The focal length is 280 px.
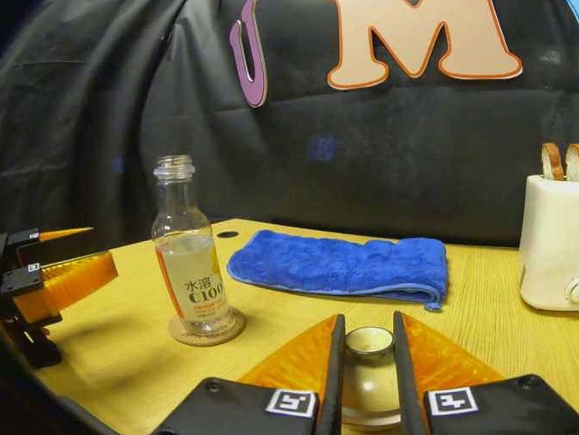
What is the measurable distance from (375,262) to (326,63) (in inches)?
19.16

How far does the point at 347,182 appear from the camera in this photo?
589mm

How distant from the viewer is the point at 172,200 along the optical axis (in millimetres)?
254

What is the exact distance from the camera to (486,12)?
27.0cm

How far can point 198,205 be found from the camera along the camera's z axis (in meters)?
1.013

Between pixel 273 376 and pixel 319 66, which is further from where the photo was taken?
pixel 319 66

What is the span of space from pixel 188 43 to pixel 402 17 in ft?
2.994

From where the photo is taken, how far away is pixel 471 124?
37.8 centimetres

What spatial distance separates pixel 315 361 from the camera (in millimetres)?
92

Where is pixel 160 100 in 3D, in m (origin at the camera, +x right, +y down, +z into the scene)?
(-0.598, -0.528, 0.990)

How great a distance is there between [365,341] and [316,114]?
568mm

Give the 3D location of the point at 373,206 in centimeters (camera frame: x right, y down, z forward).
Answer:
(17.9, -2.7, 56.9)

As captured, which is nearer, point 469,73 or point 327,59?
point 469,73

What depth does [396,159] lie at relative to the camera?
497 millimetres

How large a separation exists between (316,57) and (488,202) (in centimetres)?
52.0

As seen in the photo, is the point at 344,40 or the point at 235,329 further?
the point at 344,40

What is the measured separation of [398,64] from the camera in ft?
1.390

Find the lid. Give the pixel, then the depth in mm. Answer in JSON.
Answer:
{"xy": [369, 342], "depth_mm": 116}
